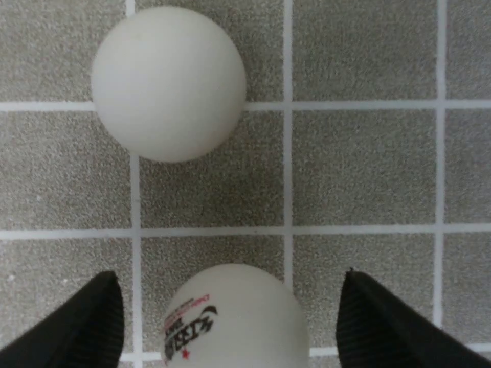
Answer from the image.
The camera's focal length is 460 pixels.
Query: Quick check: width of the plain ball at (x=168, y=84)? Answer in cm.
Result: About 3.9cm.
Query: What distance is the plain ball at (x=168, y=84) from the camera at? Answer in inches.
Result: About 4.3in.
